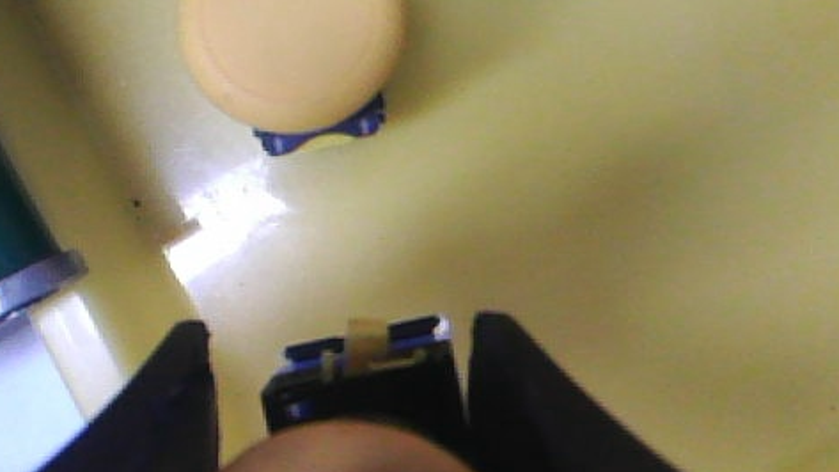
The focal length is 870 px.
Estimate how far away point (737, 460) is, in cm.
21.7
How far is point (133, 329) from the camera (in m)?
0.198
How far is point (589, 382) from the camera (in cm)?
21.9
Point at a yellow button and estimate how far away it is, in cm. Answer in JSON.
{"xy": [291, 4], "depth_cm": 14.7}
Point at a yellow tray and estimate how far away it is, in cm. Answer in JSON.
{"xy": [641, 151], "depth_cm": 22.2}
